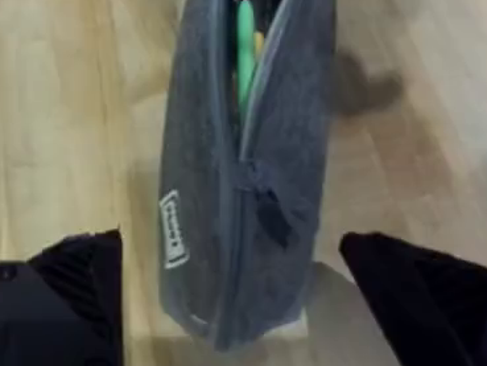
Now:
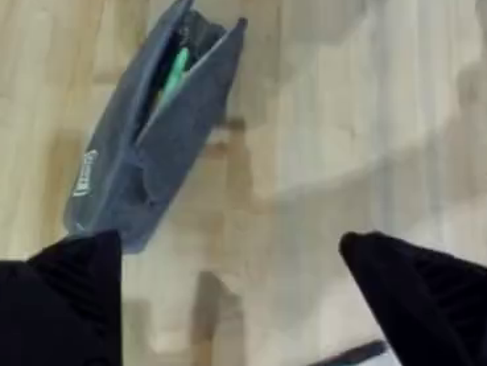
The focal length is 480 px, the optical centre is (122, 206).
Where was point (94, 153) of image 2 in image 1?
[174, 196]
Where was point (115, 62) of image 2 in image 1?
[153, 64]
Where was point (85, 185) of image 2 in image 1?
[179, 248]
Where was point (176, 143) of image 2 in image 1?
[299, 130]
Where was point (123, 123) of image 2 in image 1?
[205, 131]
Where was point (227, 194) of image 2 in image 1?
[393, 181]
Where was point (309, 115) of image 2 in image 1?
[461, 23]
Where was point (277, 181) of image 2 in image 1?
[462, 133]
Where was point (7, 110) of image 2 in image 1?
[33, 181]
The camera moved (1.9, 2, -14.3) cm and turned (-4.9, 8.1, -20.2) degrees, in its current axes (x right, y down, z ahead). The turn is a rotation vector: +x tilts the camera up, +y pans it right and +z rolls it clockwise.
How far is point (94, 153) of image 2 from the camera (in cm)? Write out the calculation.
In image 1: (174, 196)
Lens distortion: small
With the camera's turn undone = (174, 196) rotated by (4.9, -8.1, 20.2) degrees = (115, 162)
Shift in x = 115 - 94 = 21 px
Pixels from centre = 115 - 122 = -7 px
Depth = (focal length * move right - pixels from centre * move ahead) / shift = (480 * 1.9 - (-7) * (-14.3)) / 21 = (912 - 100.1) / 21 = 811.9 / 21 = 38.7 cm
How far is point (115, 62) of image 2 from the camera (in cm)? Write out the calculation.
In image 1: (153, 64)
Lens distortion: small
With the camera's turn undone = (153, 64) rotated by (4.9, -8.1, 20.2) degrees = (142, 28)
Shift in y = 28 - 62 = -34 px
Pixels from centre = 28 - 206 = -178 px
Depth = (focal length * move down - pixels from centre * move ahead) / shift = (480 * 2 - (-178) * (-14.3)) / (-34) = (960 - 2545.4) / (-34) = -1585.4 / (-34) = 46.6 cm
